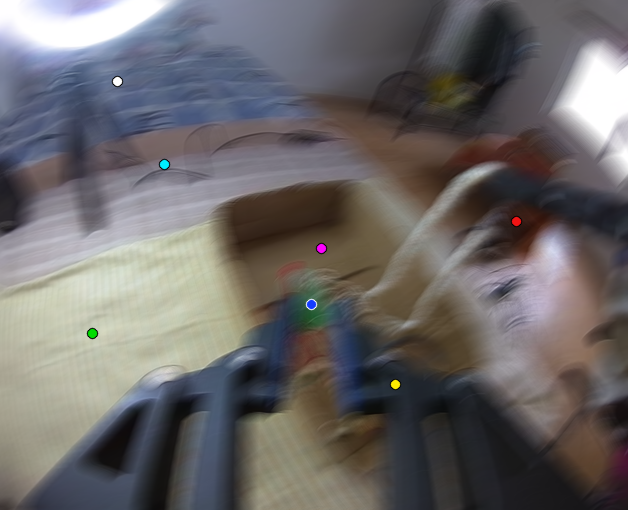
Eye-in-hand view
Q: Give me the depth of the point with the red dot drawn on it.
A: 1.299 meters.
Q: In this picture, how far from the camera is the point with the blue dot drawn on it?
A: 0.126 meters.
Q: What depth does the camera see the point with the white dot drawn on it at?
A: 0.556 meters.
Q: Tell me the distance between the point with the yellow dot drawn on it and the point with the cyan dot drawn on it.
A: 0.412 meters.
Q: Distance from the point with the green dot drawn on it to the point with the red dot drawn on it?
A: 1.839 meters.
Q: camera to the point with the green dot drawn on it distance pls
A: 0.180 meters.
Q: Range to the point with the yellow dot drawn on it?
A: 0.068 meters.
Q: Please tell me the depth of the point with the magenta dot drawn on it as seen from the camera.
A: 0.316 meters.
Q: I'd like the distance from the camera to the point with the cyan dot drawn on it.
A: 0.347 meters.
